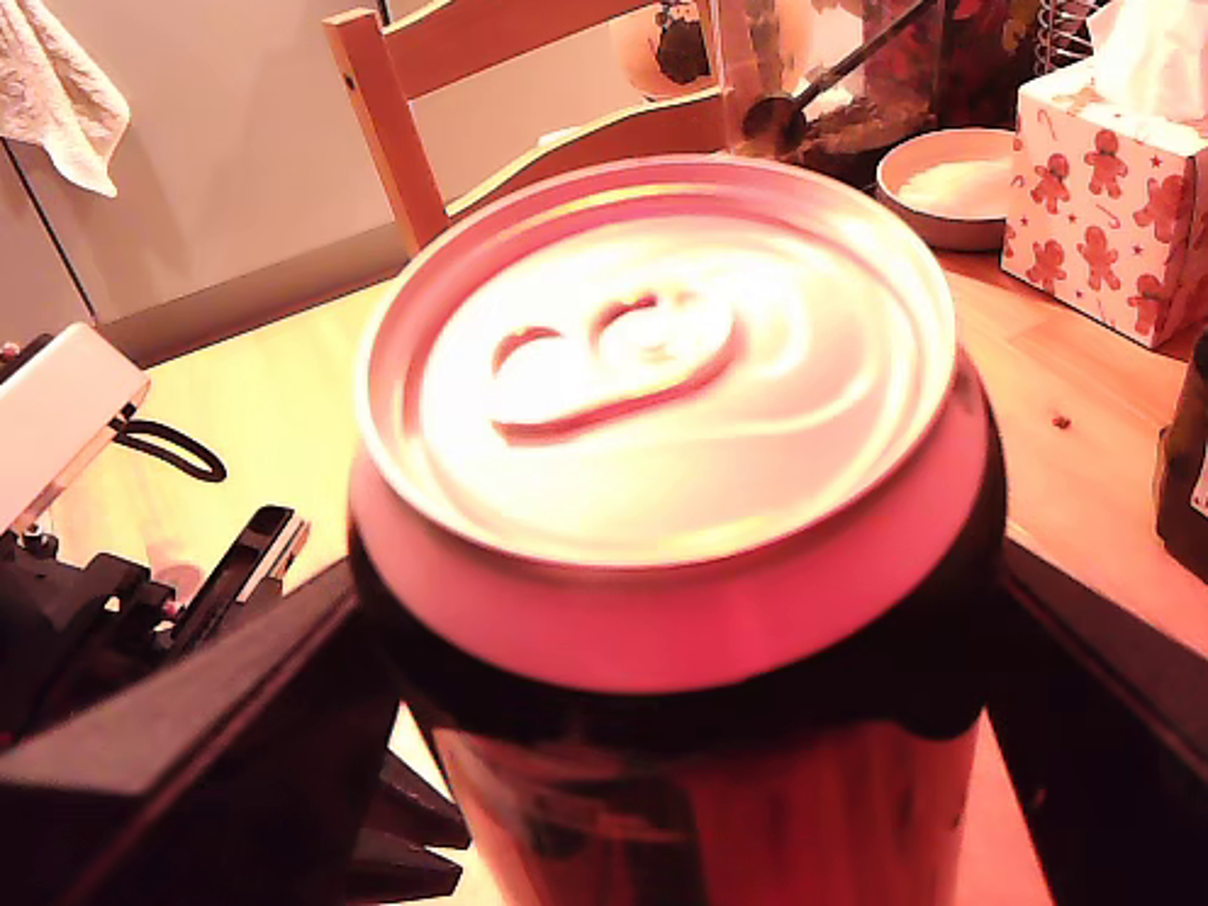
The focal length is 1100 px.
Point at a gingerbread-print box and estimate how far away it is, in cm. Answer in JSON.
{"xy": [1141, 222], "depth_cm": 58.6}
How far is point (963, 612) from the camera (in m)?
0.094
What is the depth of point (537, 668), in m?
0.086
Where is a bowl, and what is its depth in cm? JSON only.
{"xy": [946, 176], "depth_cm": 76.3}
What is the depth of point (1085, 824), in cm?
10.1
